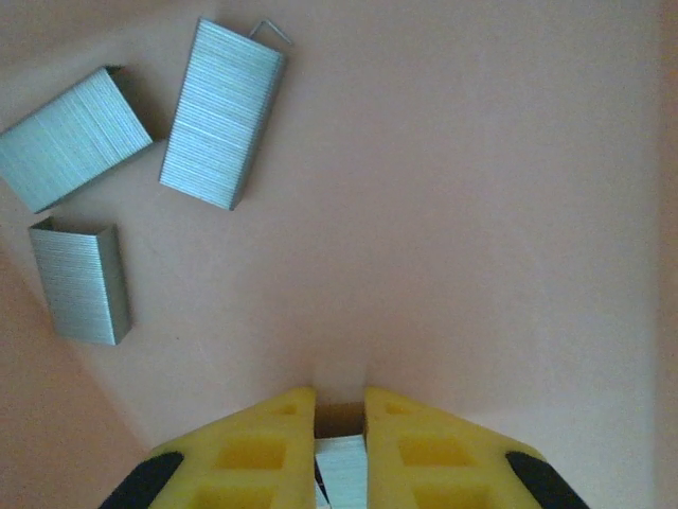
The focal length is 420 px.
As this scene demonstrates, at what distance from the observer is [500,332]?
0.281 feet

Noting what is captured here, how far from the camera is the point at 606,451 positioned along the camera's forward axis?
0.10 meters

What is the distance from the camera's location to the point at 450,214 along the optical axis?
0.246 feet

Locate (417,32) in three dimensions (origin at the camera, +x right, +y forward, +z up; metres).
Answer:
(0.011, 0.063, 0.033)

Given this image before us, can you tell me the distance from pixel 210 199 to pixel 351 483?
69 millimetres

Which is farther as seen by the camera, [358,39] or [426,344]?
[426,344]

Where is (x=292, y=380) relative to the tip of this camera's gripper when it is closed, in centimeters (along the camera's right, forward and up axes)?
(-1.2, -0.1, 0.6)

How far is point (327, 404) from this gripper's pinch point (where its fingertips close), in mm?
4

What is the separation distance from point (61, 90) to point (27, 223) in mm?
27

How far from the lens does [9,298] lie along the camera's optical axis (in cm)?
7.8

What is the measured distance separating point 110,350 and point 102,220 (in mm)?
31

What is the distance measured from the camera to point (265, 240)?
3.07 inches

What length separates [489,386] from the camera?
0.09m

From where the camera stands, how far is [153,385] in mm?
94

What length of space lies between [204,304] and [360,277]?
0.106 feet

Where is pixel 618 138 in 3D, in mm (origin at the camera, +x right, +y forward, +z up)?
(46, 68, 19)

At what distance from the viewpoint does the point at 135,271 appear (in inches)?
3.21

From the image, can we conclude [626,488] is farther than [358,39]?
Yes

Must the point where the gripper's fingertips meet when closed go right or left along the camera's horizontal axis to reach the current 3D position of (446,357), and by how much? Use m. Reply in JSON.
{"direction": "right", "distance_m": 0.022}

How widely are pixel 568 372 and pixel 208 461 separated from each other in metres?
0.07

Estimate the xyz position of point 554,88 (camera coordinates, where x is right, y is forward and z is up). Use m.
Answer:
(0.034, 0.065, 0.026)

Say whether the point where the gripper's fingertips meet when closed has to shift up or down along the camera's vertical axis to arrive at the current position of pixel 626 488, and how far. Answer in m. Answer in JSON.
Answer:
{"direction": "down", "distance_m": 0.025}

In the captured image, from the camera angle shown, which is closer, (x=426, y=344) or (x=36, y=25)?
(x=36, y=25)

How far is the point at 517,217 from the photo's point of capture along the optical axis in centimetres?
7.5
